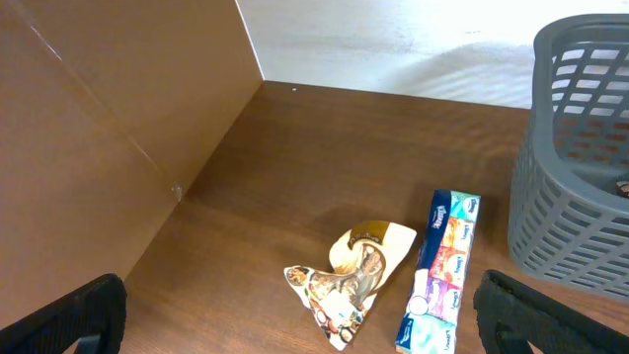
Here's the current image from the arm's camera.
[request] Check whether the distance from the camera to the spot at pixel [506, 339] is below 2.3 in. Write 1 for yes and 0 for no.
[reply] 0
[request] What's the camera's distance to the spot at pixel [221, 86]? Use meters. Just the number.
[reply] 0.770
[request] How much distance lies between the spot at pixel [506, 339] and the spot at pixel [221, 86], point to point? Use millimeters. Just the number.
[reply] 784
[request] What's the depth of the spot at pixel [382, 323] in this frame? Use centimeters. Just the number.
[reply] 49.3
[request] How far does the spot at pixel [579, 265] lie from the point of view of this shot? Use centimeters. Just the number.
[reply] 38.4
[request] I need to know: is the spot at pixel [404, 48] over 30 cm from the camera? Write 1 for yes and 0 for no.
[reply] 1
